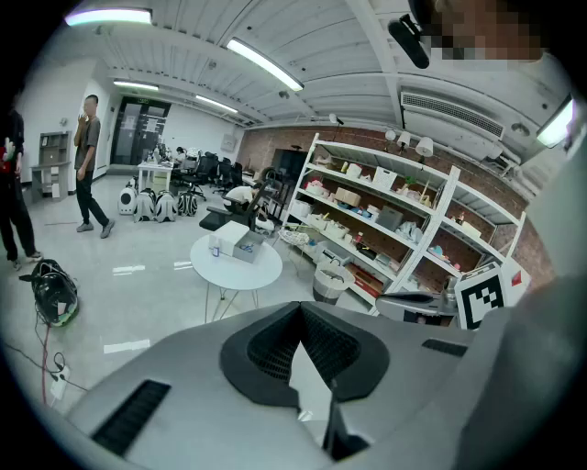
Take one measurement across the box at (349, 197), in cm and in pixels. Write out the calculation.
Real span ≈ 32.0 cm
Edges: (335, 192), (358, 201)
Span in pixels = √((358 - 335)² + (201 - 192)²) = 25 px
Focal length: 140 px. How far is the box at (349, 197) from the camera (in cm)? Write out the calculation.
Distance = focal length · real span / span in pixels = 140 · 32.0 / 25 = 179.2 cm
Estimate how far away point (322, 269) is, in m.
1.58
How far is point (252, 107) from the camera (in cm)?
321.2
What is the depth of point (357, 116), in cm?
216.9
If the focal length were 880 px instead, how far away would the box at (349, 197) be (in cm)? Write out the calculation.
Distance = focal length · real span / span in pixels = 880 · 32.0 / 25 = 1126.4 cm
